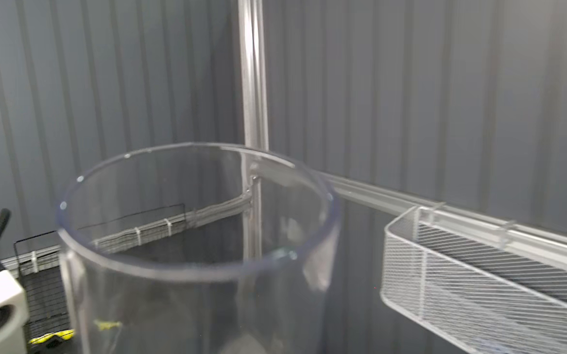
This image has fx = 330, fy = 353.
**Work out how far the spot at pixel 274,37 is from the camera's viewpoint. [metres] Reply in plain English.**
The range from the camera to the spot at pixel 274,37 is 0.795 m.

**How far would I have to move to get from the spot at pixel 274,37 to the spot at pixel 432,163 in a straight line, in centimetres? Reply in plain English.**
As the crow flies, the spot at pixel 274,37 to the spot at pixel 432,163 is 43.6 cm.

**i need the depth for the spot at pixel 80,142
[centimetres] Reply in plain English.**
Looking through the camera, the spot at pixel 80,142 is about 59.7 cm away.

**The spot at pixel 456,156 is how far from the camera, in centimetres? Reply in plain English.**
From the lens, the spot at pixel 456,156 is about 56.5 cm away.

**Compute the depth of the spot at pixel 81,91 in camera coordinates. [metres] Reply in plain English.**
Measured from the camera, the spot at pixel 81,91 is 0.579 m away.

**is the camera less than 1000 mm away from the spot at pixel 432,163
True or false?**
true

